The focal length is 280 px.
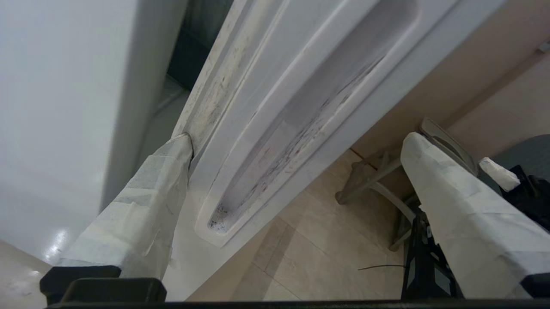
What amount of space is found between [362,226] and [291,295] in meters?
0.735

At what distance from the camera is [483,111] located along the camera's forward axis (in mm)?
1536

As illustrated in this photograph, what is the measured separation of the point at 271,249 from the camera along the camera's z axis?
1.322 metres

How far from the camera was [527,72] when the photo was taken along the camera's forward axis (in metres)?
1.377

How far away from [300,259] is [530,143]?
1.365 meters

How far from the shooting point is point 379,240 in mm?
1803

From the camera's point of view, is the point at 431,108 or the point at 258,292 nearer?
the point at 258,292

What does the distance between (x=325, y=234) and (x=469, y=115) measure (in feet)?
3.455

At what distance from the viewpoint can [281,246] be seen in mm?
1363

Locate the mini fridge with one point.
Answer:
(65, 98)

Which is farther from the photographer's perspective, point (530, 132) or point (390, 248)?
point (390, 248)

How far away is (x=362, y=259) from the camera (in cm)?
162.7

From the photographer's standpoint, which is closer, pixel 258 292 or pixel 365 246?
pixel 258 292

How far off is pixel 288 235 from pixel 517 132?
1.356 meters

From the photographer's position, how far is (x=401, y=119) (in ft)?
5.752

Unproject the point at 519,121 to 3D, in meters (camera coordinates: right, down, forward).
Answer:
(1.296, -0.204, 1.485)

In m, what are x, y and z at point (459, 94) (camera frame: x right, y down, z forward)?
(1.027, -0.363, 1.552)

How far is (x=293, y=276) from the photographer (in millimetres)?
1314
